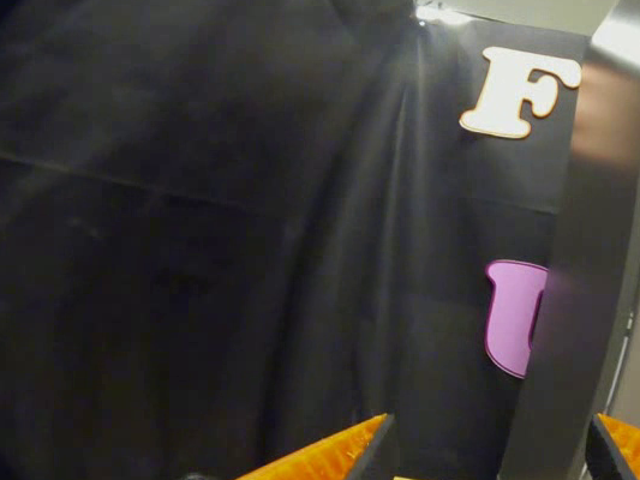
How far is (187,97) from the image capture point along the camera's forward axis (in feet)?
1.265

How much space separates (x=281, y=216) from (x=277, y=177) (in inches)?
3.10

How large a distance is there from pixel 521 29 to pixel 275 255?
895 millimetres

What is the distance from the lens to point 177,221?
1.411 feet

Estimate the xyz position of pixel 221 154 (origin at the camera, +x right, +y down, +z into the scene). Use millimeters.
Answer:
(-133, -117, 468)

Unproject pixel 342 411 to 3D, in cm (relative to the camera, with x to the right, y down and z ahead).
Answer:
(2.1, 49.0, 91.0)

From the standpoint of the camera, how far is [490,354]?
78.6cm

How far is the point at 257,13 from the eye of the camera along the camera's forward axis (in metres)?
0.415

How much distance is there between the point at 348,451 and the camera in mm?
119

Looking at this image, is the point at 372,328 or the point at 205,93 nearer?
the point at 205,93

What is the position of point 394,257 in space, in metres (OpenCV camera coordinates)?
(0.182, 0.048, 0.923)

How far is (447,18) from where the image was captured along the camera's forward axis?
0.895 m

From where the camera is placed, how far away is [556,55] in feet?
2.452

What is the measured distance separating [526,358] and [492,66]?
32.59 inches

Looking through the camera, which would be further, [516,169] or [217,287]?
[516,169]

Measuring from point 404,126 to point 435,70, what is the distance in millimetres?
204

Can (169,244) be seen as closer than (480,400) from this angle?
Yes

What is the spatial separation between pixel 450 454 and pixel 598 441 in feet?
3.245

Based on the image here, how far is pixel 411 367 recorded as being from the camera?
0.908 m

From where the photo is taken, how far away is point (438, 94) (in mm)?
897

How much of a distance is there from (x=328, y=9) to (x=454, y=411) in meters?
1.042
